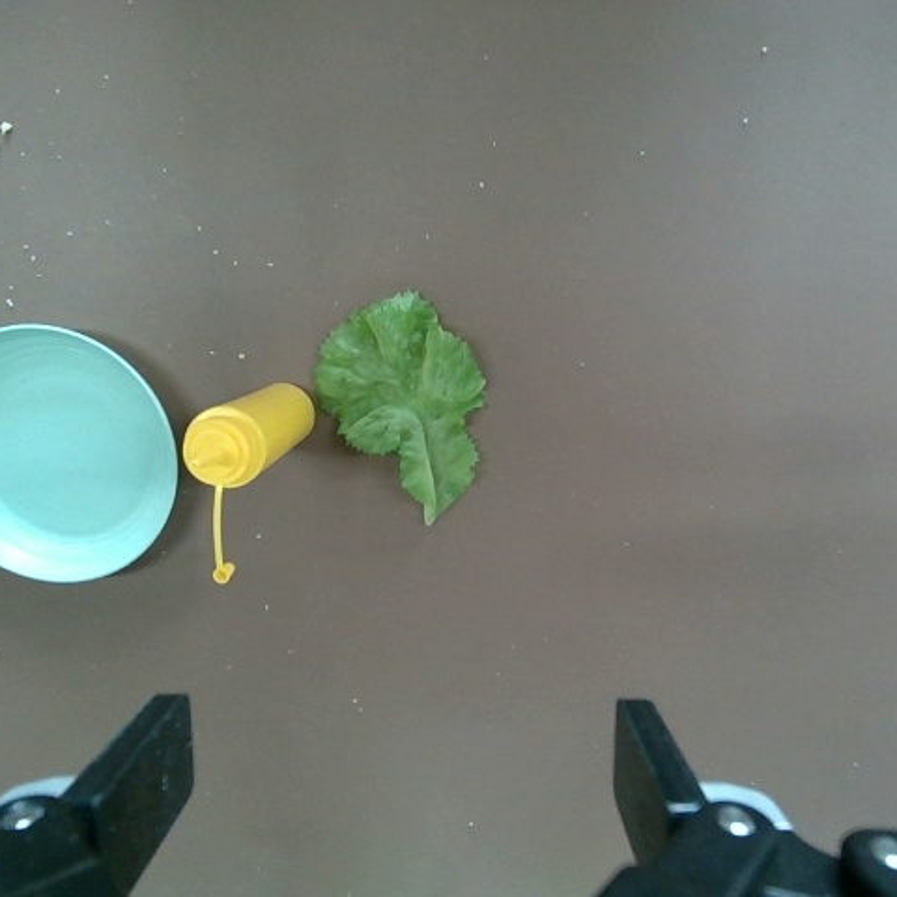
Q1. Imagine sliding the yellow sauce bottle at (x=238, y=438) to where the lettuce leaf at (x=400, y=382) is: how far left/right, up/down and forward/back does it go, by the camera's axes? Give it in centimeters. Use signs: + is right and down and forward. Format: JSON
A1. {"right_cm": 8.0, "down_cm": -4.4, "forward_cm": 13.3}

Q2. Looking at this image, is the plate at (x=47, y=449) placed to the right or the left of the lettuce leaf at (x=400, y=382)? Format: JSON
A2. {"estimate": "left"}

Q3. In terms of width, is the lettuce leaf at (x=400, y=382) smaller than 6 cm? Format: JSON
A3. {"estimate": false}

